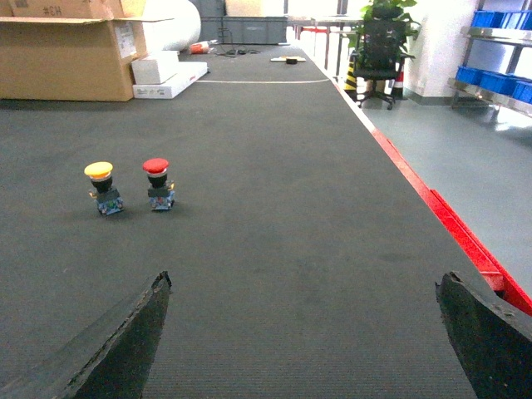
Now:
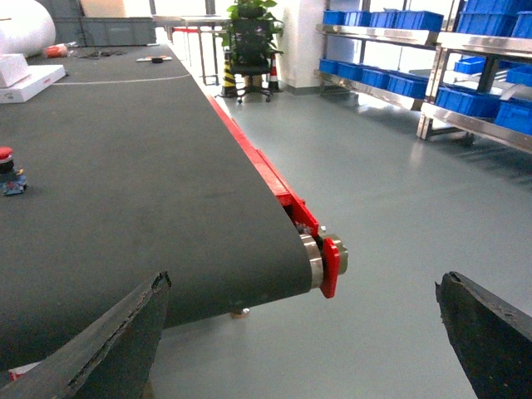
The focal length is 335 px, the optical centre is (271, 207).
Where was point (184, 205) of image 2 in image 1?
[354, 265]
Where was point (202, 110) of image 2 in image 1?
[350, 125]
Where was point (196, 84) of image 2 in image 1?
[337, 91]
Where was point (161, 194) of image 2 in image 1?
[322, 240]
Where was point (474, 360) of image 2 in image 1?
on the gripper
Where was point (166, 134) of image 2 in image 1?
[314, 152]
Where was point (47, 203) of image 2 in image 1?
[194, 229]
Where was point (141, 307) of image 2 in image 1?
on the gripper
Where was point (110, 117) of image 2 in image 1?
[252, 123]
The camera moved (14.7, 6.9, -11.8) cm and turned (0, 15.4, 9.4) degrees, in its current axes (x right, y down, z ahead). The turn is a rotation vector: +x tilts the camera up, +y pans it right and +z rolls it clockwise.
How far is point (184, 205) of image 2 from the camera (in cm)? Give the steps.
In image 1: (354, 265)
Lens distortion: small
Without the rotation = (354, 265) rotated by (0, -15.4, -9.4) degrees = (271, 257)
Disparity in x = 271 - 184 = 87 px
Pixels from centre = 271 - 271 = 0 px
Depth = (focal length * move right - pixels from centre * move ahead) / disparity = (335 * 14.7 - 0 * (-11.8)) / 87 = (4924.5 - 0) / 87 = 4924.5 / 87 = 56.6 cm
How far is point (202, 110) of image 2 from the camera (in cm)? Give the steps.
In image 1: (350, 125)
Lens distortion: small
Without the rotation = (350, 125) rotated by (0, -15.4, -9.4) degrees = (245, 122)
Disparity in x = 245 - 202 = 43 px
Pixels from centre = 245 - 271 = -26 px
Depth = (focal length * move right - pixels from centre * move ahead) / disparity = (335 * 14.7 - (-26) * (-11.8)) / 43 = (4924.5 - 306.8) / 43 = 4617.7 / 43 = 107.4 cm
